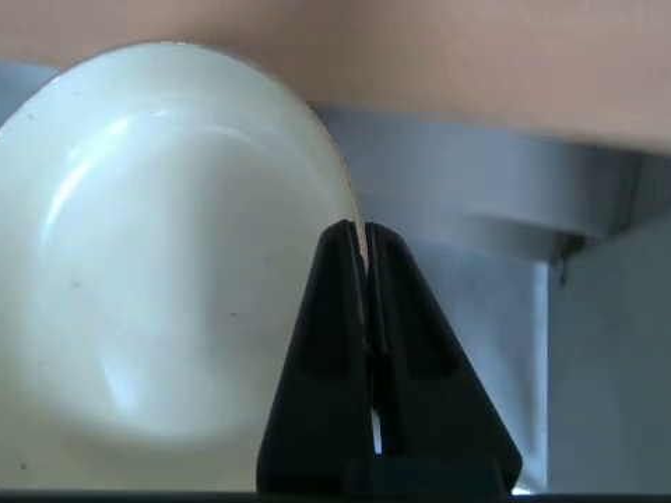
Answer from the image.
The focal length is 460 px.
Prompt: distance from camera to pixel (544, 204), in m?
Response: Close to 0.525 m.

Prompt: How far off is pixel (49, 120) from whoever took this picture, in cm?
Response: The depth is 15.4 cm.

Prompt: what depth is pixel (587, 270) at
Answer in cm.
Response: That's 50.8 cm.

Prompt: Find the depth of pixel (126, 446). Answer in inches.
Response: 6.1 in from the camera.

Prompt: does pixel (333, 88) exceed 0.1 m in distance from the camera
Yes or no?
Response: Yes

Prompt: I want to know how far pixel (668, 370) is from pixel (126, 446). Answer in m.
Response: I get 0.349 m.

